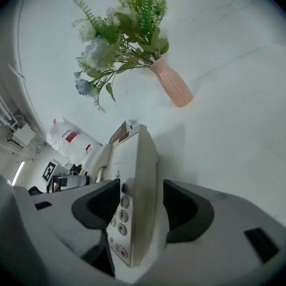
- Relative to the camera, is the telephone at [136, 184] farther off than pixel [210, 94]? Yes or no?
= No
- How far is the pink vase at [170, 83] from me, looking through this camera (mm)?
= 168
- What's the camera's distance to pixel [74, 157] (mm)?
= 721
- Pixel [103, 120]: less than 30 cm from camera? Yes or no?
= No
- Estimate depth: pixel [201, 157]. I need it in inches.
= 4.1
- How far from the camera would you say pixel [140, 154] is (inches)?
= 4.4
